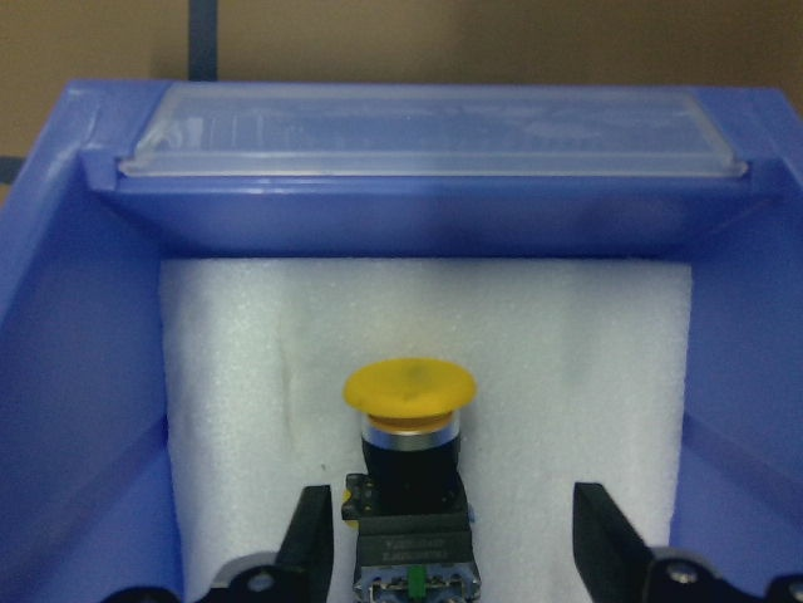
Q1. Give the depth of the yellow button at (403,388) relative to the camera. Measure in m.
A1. It's 0.164 meters away.

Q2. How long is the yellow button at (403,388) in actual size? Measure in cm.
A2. close to 3.8 centimeters

